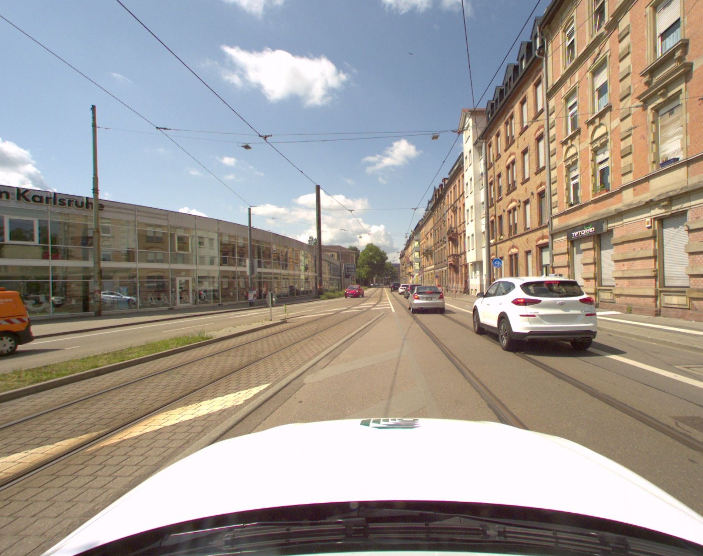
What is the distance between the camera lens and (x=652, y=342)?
8.04 metres

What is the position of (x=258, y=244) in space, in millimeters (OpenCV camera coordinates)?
(-9478, -3469, 38501)

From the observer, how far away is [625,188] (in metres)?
12.8

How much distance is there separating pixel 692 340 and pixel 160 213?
29.4 meters

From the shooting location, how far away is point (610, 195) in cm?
1397

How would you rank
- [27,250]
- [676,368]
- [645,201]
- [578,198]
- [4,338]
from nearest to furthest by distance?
[676,368], [4,338], [645,201], [578,198], [27,250]

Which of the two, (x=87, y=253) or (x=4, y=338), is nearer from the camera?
(x=4, y=338)

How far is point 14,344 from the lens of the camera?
10.9 meters

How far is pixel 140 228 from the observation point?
2576 cm

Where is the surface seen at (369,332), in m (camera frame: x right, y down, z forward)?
(0.63, 1.72, 11.42)

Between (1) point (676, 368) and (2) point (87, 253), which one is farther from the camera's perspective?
(2) point (87, 253)

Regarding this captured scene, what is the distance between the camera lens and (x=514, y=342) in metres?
7.17

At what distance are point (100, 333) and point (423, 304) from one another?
14.1 metres

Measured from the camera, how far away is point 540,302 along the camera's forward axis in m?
6.73

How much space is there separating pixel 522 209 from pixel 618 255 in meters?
10.5

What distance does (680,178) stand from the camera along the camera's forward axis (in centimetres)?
1032

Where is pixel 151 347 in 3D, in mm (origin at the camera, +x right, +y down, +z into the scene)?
(-5132, 1797, 9838)

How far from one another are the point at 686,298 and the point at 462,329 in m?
7.09

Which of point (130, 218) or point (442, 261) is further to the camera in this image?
point (442, 261)

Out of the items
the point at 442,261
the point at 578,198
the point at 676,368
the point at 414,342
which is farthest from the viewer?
the point at 442,261

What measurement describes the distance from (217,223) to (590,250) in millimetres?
27232

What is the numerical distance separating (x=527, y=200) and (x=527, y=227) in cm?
173

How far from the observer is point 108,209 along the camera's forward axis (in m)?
24.3
